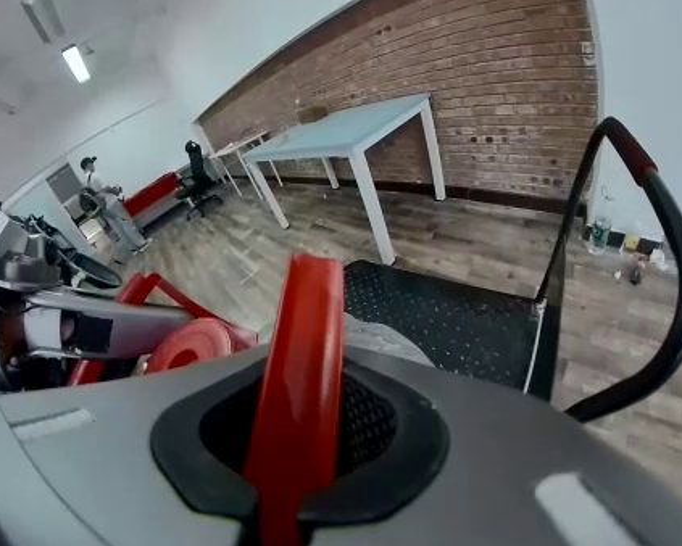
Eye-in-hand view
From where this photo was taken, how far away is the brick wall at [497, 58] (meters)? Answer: About 0.808 meters from the camera.
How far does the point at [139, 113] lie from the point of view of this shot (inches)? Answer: Somewhere near 113.4 inches.
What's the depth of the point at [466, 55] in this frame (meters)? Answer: Somewhere near 0.879 meters.
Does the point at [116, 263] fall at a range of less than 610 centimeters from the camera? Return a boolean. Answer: true
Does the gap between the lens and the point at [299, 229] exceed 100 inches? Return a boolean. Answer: false
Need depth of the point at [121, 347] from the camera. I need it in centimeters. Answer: Around 11.7 centimeters.
